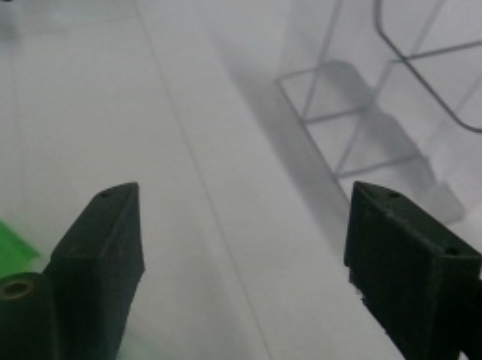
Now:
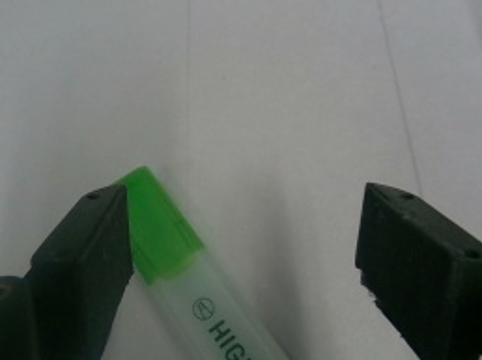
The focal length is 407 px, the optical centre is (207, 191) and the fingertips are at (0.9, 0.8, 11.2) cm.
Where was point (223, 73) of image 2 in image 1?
[48, 134]
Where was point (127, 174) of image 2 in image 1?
out of view
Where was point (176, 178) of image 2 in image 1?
[16, 215]
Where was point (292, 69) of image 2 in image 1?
[100, 121]
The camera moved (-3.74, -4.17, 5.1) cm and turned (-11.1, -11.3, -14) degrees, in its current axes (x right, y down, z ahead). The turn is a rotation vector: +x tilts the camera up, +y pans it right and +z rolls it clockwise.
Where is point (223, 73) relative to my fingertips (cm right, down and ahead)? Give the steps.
In image 1: (48, 134)
Lens distortion: small
Without the rotation = (48, 134) rotated by (11.1, 11.3, 14) degrees = (156, 28)
Disparity in x = 156 - 223 = -67 px
Pixels from centre = 156 - 207 = -51 px
Depth = (focal length * move right - pixels from centre * move ahead) / disparity = (407 * (-3.74) - (-51) * 5.1) / (-67) = (-1522.18 - (-260.1)) / (-67) = -1262.08 / (-67) = 18.8 cm
Right of the camera = (x - centre x) * depth / focal length = (223 - 207) * 18.8 / 407 = 0.7 cm
Down from the camera = (y - centre y) * depth / focal length = (73 - 191) * 18.8 / 407 = -5.5 cm
From the fingertips = (right, down, depth) - fingertips = (0.7, -5.5, 18.8) - (0.9, 0.8, 11.2) = (-0.2, -6.3, 7.6) cm
Would the fingertips close on that exact spot? no
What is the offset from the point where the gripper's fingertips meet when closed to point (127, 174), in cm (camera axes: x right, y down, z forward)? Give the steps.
In image 1: out of view, so can't triangulate
Depth: about 15.1 cm
Right of the camera = (x - centre x) * depth / focal length = (127 - 207) * 15.1 / 407 = -3.0 cm
Down from the camera = (y - centre y) * depth / focal length = (174 - 191) * 15.1 / 407 = -0.6 cm
From the fingertips = (right, down, depth) - fingertips = (-3.0, -0.6, 15.1) - (0.9, 0.8, 11.2) = (-3.9, -1.4, 3.9) cm
Would the fingertips close on that exact spot? no
